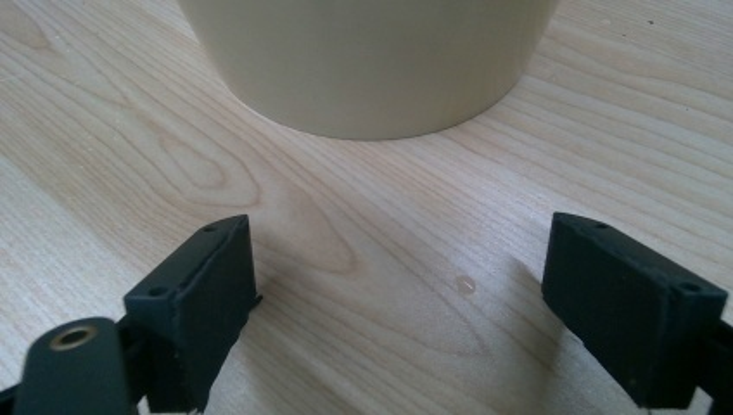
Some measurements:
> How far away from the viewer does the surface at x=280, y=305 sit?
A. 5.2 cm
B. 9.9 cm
B
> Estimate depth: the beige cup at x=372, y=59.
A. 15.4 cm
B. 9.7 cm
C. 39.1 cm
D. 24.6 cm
B
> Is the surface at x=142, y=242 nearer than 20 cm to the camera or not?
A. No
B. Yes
B
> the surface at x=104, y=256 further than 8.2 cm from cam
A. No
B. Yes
B
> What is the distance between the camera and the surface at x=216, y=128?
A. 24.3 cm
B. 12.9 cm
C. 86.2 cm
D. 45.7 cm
B
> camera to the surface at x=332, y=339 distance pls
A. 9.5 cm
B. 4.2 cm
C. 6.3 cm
A
